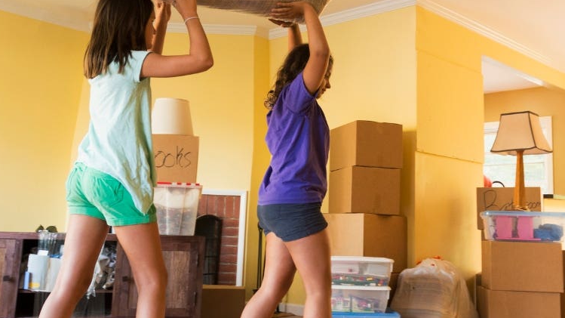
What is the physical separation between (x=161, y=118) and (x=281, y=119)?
186 centimetres

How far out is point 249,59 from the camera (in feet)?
15.6

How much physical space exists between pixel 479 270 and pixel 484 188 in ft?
2.10

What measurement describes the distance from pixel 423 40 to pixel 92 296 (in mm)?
2599

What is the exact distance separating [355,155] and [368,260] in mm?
705

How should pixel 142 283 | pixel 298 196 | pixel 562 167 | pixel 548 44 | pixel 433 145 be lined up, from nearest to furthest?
1. pixel 142 283
2. pixel 298 196
3. pixel 433 145
4. pixel 548 44
5. pixel 562 167

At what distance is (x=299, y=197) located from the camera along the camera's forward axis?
1.81 meters

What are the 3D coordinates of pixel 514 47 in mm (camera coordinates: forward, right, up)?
(5122, 1899, 912)

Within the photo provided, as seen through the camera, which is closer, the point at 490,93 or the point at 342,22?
the point at 342,22

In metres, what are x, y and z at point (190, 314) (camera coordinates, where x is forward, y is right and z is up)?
(3.12, -0.45, -0.77)

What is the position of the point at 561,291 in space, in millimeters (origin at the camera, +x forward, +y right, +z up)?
(3438, 1532, -729)

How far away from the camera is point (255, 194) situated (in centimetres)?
465

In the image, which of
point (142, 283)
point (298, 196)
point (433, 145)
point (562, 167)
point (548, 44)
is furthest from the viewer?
point (562, 167)

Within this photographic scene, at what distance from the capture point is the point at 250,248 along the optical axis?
4557 mm

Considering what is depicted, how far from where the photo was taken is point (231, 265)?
4481 millimetres

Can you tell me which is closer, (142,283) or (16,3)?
(142,283)

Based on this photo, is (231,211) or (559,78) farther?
(559,78)

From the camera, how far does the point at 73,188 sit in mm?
1566

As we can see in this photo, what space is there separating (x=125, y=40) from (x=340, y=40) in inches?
122

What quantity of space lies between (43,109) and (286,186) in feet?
10.9

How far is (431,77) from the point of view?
418 centimetres

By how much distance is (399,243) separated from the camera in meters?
3.77

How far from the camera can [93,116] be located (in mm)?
1565
